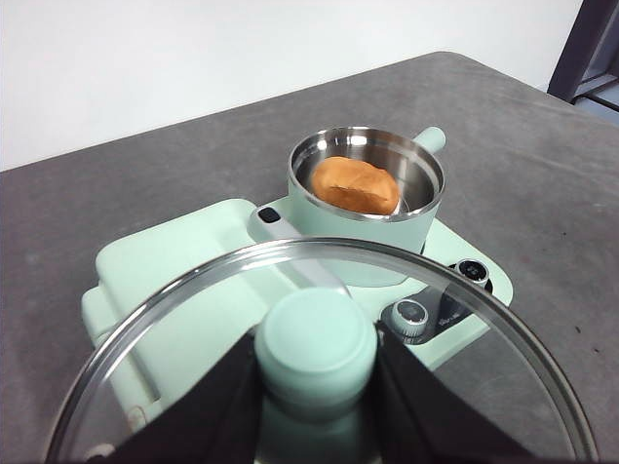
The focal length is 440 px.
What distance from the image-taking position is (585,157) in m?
0.746

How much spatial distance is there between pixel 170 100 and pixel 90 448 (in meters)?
0.669

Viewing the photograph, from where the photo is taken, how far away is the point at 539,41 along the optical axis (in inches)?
50.83

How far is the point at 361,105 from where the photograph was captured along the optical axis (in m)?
0.832

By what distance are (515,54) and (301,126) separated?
83.4 centimetres

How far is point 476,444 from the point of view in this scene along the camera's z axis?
2.69 inches

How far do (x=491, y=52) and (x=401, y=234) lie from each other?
0.990 m

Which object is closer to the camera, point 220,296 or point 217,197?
point 220,296

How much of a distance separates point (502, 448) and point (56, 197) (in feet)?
2.151

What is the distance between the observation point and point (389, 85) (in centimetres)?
89.9

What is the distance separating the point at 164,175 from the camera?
0.647 m

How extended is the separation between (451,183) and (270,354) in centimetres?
62.1

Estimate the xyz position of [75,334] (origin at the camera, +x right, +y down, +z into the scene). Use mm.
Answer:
(-235, 103, 451)

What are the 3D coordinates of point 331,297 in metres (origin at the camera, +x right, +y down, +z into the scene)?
(0.006, 0.017, 0.115)

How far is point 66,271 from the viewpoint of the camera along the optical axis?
51.0cm

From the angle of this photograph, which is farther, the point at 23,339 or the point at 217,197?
the point at 217,197

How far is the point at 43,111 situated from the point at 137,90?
5.22 inches

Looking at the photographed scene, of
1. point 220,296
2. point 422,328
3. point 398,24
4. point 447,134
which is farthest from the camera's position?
point 398,24

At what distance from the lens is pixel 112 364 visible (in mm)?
160

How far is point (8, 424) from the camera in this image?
0.381 m

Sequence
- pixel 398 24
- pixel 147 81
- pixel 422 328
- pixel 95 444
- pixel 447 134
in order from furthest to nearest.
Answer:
pixel 398 24
pixel 447 134
pixel 147 81
pixel 422 328
pixel 95 444

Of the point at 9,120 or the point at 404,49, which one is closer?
the point at 9,120

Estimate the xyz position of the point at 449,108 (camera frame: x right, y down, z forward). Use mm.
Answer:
(268, -236, 845)
